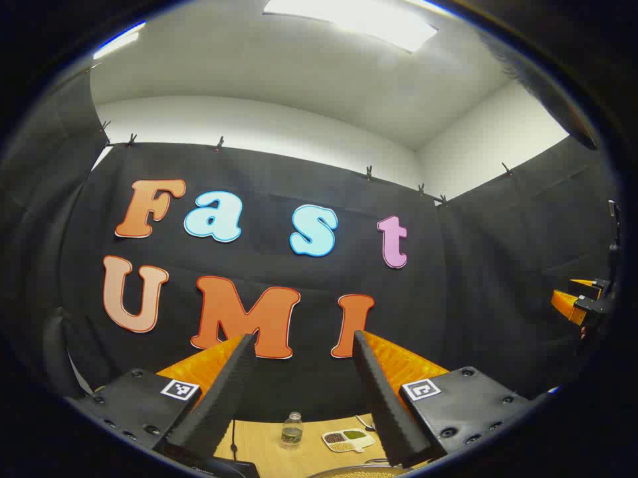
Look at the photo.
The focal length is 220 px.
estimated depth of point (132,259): 20 inches.
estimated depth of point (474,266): 28 inches.
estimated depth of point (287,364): 21 inches.
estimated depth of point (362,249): 27 inches.
